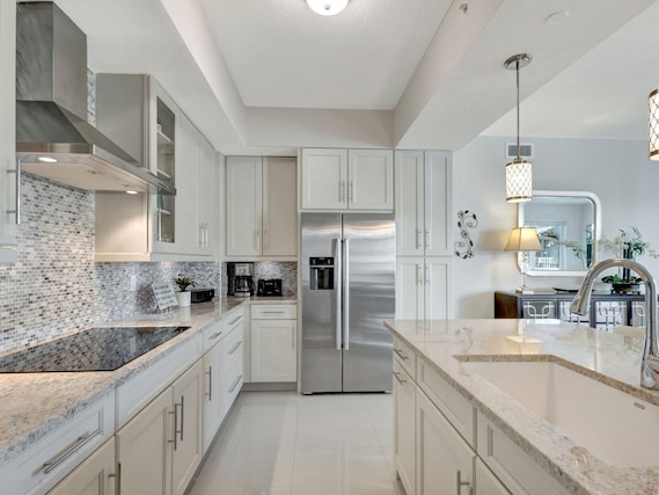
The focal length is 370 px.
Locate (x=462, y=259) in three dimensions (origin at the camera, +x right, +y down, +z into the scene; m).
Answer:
(1.54, 0.13, 4.27)

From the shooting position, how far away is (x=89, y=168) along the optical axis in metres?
1.61

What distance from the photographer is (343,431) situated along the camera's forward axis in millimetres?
2796

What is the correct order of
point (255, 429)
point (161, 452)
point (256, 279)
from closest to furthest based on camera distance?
point (161, 452) < point (255, 429) < point (256, 279)

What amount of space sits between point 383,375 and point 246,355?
134 centimetres

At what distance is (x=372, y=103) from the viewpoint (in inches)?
137

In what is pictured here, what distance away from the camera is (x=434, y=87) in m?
2.41

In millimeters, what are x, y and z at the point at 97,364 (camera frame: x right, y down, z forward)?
(-873, 441, 1404)

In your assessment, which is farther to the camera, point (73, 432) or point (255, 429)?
point (255, 429)

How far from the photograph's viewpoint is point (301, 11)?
2.17 metres

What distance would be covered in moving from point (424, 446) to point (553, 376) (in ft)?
1.97

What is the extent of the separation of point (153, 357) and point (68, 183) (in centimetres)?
110

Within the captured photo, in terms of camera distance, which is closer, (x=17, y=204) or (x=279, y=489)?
(x=17, y=204)

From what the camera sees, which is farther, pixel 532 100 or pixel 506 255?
pixel 506 255

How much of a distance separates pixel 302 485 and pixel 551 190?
4.06 metres

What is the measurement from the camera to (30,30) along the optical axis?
160 centimetres

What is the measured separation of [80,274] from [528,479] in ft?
7.39

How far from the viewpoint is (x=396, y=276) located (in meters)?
3.72

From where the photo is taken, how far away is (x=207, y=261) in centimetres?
344

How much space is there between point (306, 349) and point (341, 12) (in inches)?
108

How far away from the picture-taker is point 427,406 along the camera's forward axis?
153cm

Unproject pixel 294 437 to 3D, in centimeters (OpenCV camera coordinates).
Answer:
(-25, 139, 271)

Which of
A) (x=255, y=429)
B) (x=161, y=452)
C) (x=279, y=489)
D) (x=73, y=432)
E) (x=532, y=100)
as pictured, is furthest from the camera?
(x=532, y=100)
